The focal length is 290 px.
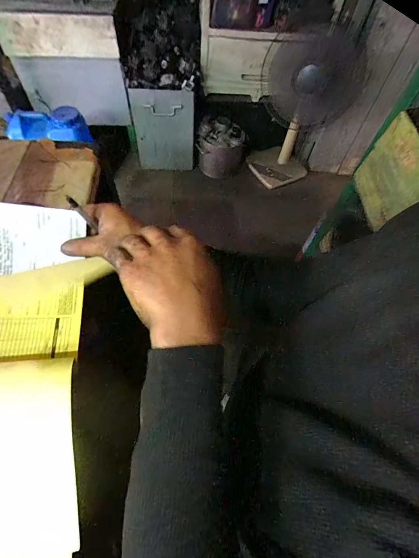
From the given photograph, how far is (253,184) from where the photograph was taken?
68.05 inches

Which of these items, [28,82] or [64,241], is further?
[28,82]

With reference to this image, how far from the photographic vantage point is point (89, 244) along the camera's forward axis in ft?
1.20

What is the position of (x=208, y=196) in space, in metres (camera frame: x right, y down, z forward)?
(-0.006, -0.509, 1.774)

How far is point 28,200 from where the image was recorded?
0.44 meters

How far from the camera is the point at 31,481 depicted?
267 millimetres

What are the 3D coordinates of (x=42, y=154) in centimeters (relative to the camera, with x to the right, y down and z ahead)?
(-29.4, -22.0, 50.7)

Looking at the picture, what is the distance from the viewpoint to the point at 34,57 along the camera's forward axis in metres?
1.29

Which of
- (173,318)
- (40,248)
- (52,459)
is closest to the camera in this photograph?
(173,318)

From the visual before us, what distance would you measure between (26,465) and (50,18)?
5.304 ft

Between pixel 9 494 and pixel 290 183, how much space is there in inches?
69.20

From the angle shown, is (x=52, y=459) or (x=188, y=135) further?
(x=188, y=135)

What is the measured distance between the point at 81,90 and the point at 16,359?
1569 millimetres

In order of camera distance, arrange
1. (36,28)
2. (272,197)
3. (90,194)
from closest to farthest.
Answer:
(90,194) → (36,28) → (272,197)

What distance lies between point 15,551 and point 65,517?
0.04 m

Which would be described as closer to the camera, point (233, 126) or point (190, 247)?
point (190, 247)

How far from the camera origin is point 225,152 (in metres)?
1.60

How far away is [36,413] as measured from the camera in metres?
0.28

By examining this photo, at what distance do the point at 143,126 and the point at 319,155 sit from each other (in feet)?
3.19

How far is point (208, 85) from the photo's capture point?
59.60 inches

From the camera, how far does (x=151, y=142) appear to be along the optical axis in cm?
155.2

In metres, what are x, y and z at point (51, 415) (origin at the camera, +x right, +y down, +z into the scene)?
(-0.157, 0.136, 0.284)

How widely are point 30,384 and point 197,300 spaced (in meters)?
0.19
